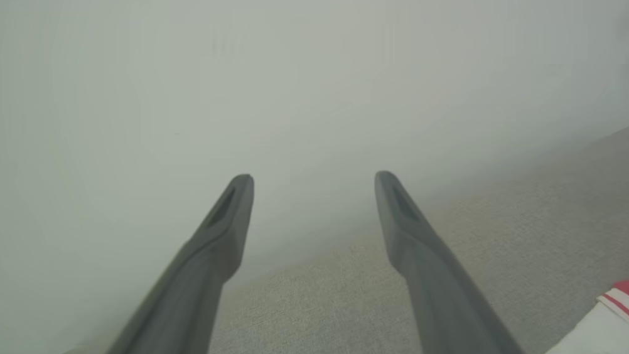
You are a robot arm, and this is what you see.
Can you see whether the point at (532, 128) or the point at (598, 188) is farther from the camera?
A: the point at (532, 128)
B: the point at (598, 188)
A
I need the actual distance from the point at (18, 305) to the point at (528, 70), not the on-screen one.
A: 114 millimeters
B: 971 millimeters
C: 475 millimeters
D: 232 millimeters
B
i need the depth for the point at (32, 58)
A: 378 millimeters
B: 635 millimeters
A
Does the camera see the point at (596, 214) from a shorter distance than the point at (18, 305)?
A: Yes
B: No
A
The point at (598, 188) to the point at (527, 75), how far?
A: 131 millimeters
B: 256 millimeters
B
Tell me the distance between the point at (596, 214) and the point at (532, 128).
A: 432 millimeters
B: 213 millimeters
C: 615 millimeters
D: 303 millimeters
D
From this vantage point, how far off is the point at (528, 70)?
A: 355 millimeters
B: 514 millimeters
C: 245 millimeters
B
What distance separates the point at (527, 75) from the camera?
A: 271 millimeters
B: 985 millimeters
C: 517 millimeters
D: 1877 millimeters
C
